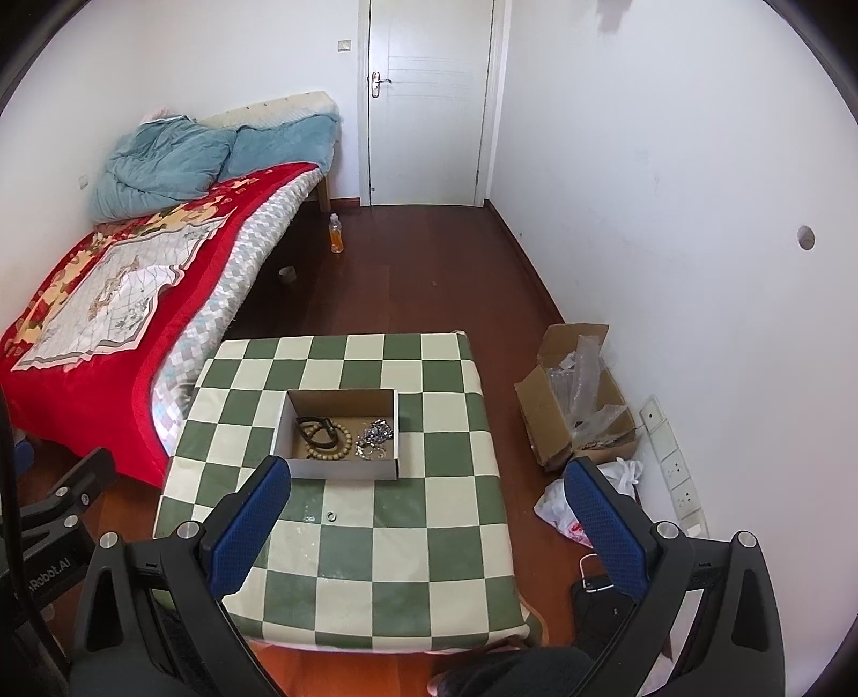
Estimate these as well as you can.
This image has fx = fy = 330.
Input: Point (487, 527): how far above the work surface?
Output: around 0.000 m
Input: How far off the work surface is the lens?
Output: around 0.477 m
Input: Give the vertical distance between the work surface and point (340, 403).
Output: around 0.040 m
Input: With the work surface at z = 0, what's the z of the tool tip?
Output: around 0.357 m
